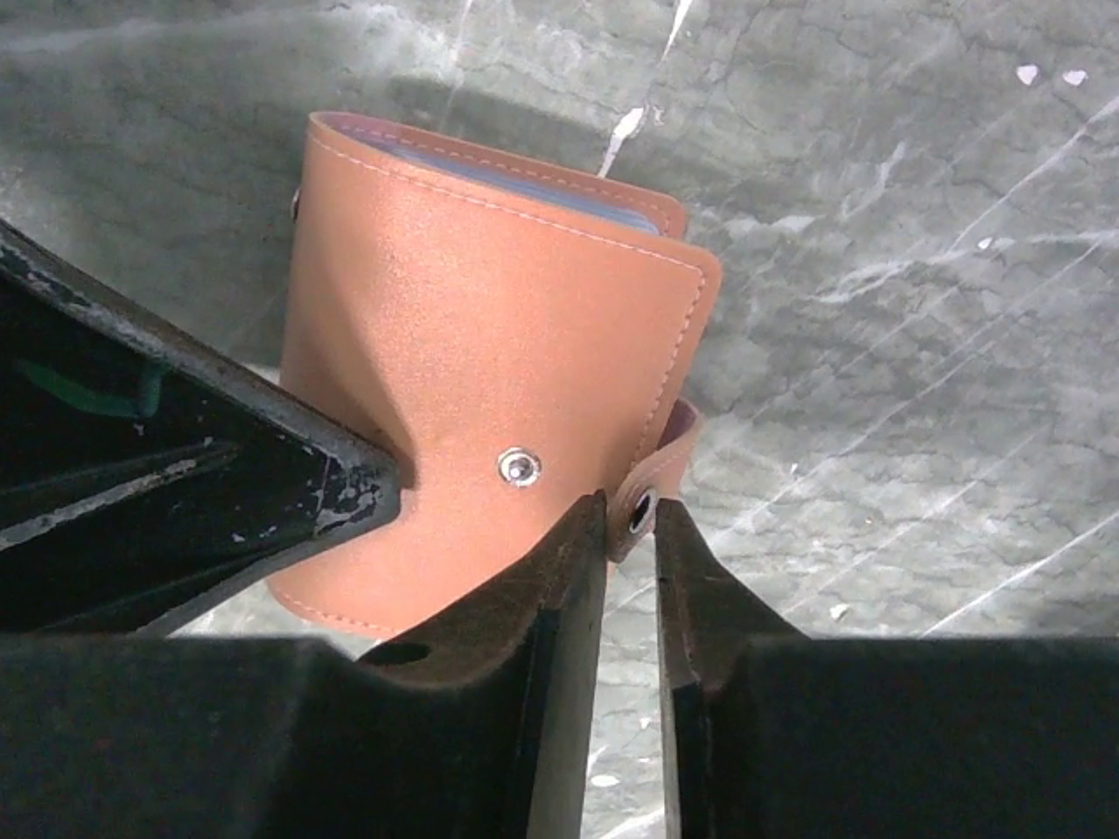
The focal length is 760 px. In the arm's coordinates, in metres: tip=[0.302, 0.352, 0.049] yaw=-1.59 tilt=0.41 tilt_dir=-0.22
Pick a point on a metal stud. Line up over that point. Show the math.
Metal stud: at (516, 462)
Going straight down, the gripper lands at: (625, 486)
Error right in the picture ≈ -0.021 m
Error up in the picture ≈ 0.008 m
Picture right, in the arm's axes = (cos(yaw), sin(yaw)) = (cos(-1.59), sin(-1.59)) = (-0.019, -1.000)
Picture up, in the arm's axes = (-sin(yaw), cos(yaw)) = (1.000, -0.019)
Move = error right * picture right + error up * picture up = -0.021 * (-0.019, -1.000) + 0.008 * (1.000, -0.019) = (0.008, 0.021) m
Goal = tip + move = (0.302, 0.352) + (0.008, 0.021) = (0.310, 0.373) m
Length of the move = sqrt(0.008^2 + 0.021^2) = 0.022 m
Already lined up (within 0.02 m)? 0.022 >= 0.02, so no
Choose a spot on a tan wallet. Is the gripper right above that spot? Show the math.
Tan wallet: at (502, 289)
Going straight down, the gripper lands at: (625, 486)
Error right in the picture ≈ -0.021 m
Error up in the picture ≈ 0.044 m
Picture right, in the arm's axes = (cos(yaw), sin(yaw)) = (cos(-1.59), sin(-1.59)) = (-0.019, -1.000)
Picture up, in the arm's axes = (-sin(yaw), cos(yaw)) = (1.000, -0.019)
Move = error right * picture right + error up * picture up = -0.021 * (-0.019, -1.000) + 0.044 * (1.000, -0.019) = (0.044, 0.020) m
Goal = tip + move = (0.302, 0.352) + (0.044, 0.020) = (0.346, 0.372) m
Length of the move = sqrt(0.044^2 + 0.020^2) = 0.048 m
Lined up (within 0.02 m)? 0.048 >= 0.02, so no
